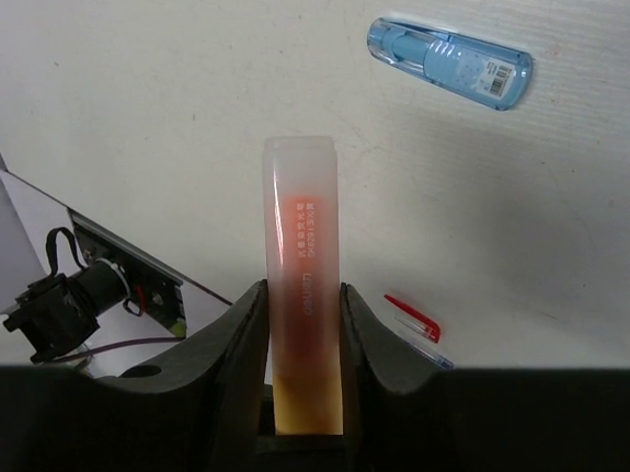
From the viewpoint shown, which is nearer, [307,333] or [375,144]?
[307,333]

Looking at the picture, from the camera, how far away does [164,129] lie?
1.280ft

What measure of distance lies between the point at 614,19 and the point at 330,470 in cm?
20.9

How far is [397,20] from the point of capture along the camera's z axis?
0.226m

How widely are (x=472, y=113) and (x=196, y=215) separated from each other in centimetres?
28.8

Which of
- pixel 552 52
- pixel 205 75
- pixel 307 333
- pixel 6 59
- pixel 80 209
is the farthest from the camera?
pixel 80 209

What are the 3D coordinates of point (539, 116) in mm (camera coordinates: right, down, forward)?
(110, -59, 208)

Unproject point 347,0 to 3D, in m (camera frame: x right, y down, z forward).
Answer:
(0.018, -0.129, 0.236)

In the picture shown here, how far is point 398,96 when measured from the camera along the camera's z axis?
9.68 inches

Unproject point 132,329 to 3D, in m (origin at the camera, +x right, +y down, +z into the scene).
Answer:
(-0.295, 0.150, 0.693)

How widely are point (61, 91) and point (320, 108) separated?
0.337 metres

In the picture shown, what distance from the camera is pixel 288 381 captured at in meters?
0.142

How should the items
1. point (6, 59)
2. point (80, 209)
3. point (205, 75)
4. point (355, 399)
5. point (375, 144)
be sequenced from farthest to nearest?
point (80, 209) > point (6, 59) > point (205, 75) > point (375, 144) > point (355, 399)

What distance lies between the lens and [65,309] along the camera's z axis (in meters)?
0.493

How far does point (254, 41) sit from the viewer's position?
286mm

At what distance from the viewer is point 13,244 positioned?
0.754 meters

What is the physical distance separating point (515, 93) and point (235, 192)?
0.792 feet

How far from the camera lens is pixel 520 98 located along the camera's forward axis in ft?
0.684

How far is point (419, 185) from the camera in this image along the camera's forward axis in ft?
0.871

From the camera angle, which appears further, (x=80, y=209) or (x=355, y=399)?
(x=80, y=209)

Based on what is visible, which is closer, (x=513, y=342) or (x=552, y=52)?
(x=552, y=52)

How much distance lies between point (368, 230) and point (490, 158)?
0.335ft

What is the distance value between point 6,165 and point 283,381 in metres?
0.727
